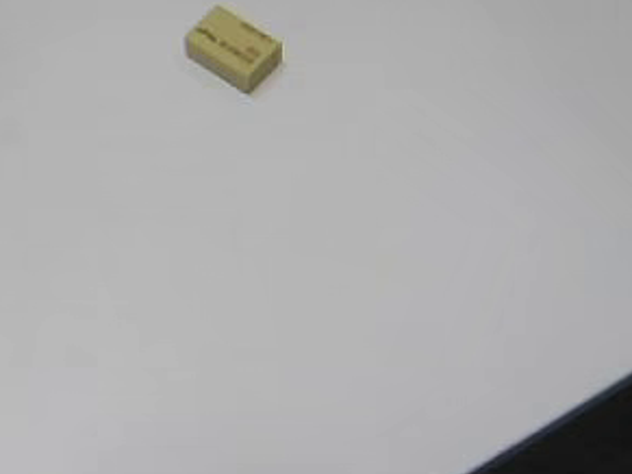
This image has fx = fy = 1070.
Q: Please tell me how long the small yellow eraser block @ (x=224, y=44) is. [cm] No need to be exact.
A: 3 centimetres
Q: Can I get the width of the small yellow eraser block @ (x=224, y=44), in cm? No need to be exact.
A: 2 centimetres
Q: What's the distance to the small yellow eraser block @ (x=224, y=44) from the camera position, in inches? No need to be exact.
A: 16 inches
